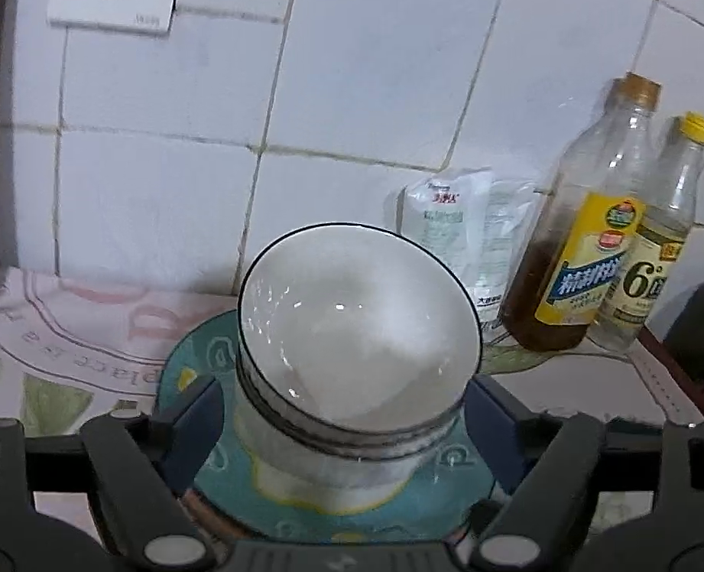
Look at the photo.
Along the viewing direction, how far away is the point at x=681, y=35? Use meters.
0.428 meters.

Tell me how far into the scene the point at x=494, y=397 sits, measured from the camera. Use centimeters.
12.6 centimeters.

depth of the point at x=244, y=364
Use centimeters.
24.9 centimeters.

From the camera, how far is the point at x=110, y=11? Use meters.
0.318 meters.

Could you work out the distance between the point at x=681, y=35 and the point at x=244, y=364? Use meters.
0.474 meters.

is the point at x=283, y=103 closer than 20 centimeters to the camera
No.

